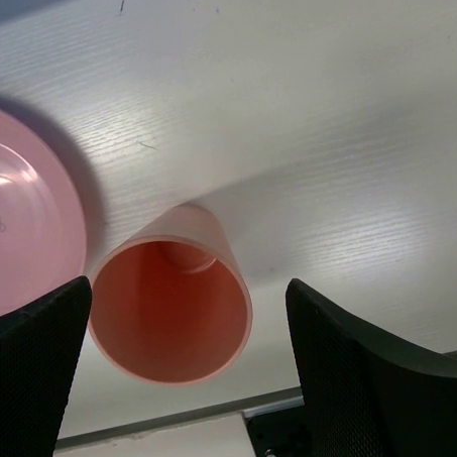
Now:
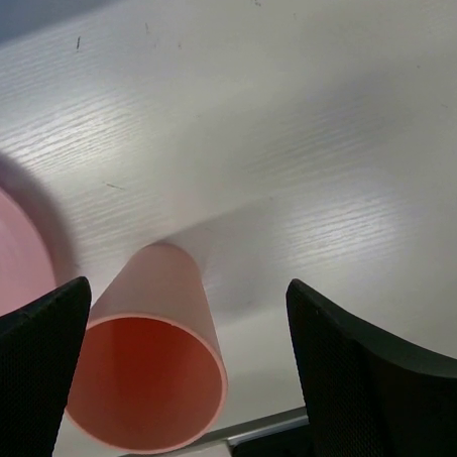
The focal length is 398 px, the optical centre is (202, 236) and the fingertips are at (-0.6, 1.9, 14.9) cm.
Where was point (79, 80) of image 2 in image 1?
[120, 41]
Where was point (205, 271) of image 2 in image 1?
[230, 235]
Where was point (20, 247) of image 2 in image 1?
[55, 201]
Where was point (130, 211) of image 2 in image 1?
[161, 171]
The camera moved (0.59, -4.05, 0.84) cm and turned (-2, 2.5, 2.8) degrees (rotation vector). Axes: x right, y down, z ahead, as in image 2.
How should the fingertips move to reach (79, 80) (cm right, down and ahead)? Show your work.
Match in image 1: (120, 41)
Lens distortion: small
With the camera's turn undone = (120, 41) rotated by (2, -2.5, -2.8) degrees = (90, 26)
Shift in y = 26 - 80 = -54 px
Pixels from centre = 26 - 236 = -210 px
Depth = (focal length × move down - pixels from centre × move ahead) / shift = (398 × (-4.05) - (-210) × 0.84) / (-54) = (-1611.9 - (-176.4)) / (-54) = -1435.5 / (-54) = 26.6 cm
Right of the camera ≈ -8.3 cm
Down from the camera ≈ -10.5 cm
Offset = (right, down, depth) - fingertips = (-8.3, -10.5, 26.6) - (-0.6, 1.9, 14.9) = (-7.7, -12.4, 11.7) cm
Is that point where the fingertips would close? no
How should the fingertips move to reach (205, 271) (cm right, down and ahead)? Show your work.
Match in image 1: (230, 235)
Lens distortion: small
With the camera's turn undone = (230, 235) rotated by (2, -2.5, -2.8) degrees = (212, 220)
Shift in y = 220 - 271 = -51 px
Pixels from centre = 220 - 236 = -16 px
Depth = (focal length × move down - pixels from centre × move ahead) / shift = (398 × (-4.05) - (-16) × 0.84) / (-51) = (-1611.9 - (-13.44)) / (-51) = -1598.46 / (-51) = 31.3 cm
Right of the camera = (x - centre x) × depth / focal length = (205 - 202) × 31.3 / 398 = 0.2 cm
Down from the camera = (y - centre y) × depth / focal length = (271 - 236) × 31.3 / 398 = 2.8 cm
Offset = (right, down, depth) - fingertips = (0.2, 2.8, 31.3) - (-0.6, 1.9, 14.9) = (0.8, 0.9, 16.4) cm
Is that point where the fingertips would close? no
